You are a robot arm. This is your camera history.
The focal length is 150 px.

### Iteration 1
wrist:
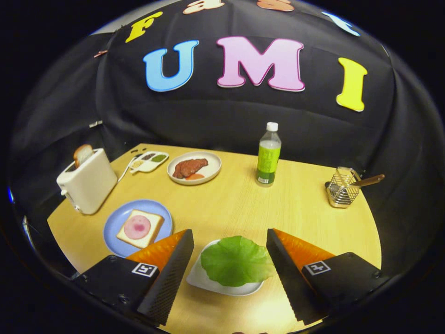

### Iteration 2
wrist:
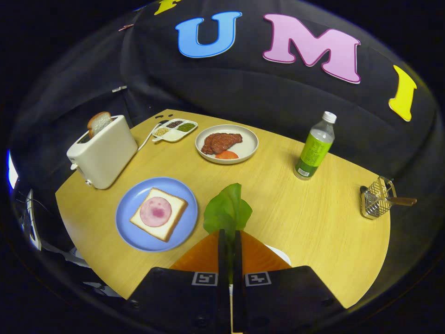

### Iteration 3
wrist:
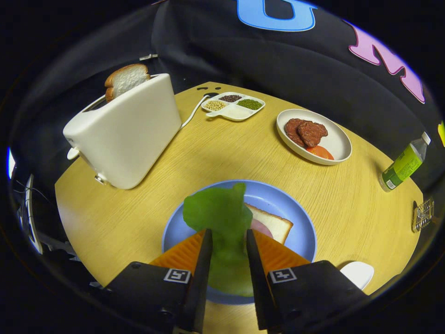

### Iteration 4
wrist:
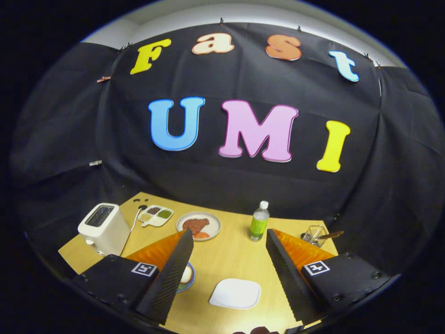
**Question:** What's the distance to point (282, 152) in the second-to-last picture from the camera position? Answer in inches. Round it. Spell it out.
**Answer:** Eleven inches.

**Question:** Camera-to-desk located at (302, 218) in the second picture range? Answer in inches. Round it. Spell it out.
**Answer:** Eleven inches.

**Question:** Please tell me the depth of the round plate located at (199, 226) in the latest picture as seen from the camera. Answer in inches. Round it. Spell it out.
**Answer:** Twenty-four inches.

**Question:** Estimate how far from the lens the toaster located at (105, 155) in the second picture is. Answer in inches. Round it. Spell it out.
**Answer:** Thirteen inches.

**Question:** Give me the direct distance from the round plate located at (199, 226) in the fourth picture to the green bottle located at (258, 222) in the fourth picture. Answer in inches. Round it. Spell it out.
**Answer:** Ten inches.

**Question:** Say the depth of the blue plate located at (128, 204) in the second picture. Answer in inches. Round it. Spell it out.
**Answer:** Twelve inches.

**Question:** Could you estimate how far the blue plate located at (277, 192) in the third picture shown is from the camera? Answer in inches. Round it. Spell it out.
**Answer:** Eight inches.

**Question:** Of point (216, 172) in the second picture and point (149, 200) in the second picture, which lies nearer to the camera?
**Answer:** Point (149, 200) in the second picture.

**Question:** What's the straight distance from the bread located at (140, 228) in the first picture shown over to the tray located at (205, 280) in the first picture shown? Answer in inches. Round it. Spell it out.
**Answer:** Eight inches.

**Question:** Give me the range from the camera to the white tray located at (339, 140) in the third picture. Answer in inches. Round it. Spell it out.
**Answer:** Twelve inches.

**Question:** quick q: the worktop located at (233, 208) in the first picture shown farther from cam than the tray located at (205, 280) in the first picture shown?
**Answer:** Yes.

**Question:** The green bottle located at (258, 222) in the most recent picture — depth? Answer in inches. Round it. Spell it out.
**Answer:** Nineteen inches.

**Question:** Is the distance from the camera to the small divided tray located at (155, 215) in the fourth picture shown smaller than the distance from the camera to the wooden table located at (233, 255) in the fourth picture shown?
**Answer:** No.

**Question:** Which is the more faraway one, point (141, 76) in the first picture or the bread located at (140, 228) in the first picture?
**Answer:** Point (141, 76) in the first picture.

